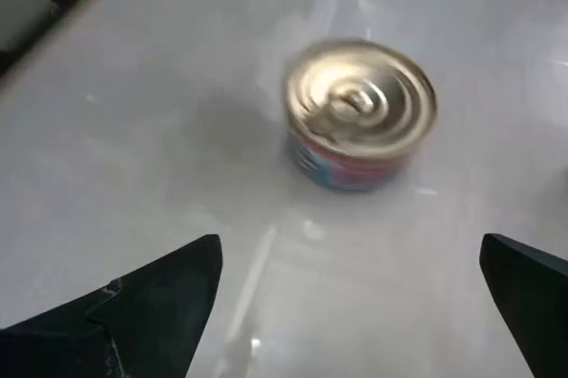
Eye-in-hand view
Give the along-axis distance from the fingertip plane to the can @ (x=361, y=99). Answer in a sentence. The forward offset of the can @ (x=361, y=99) from the gripper's fingertips along the tool axis is 0.108 m.
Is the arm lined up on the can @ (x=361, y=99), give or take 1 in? No.
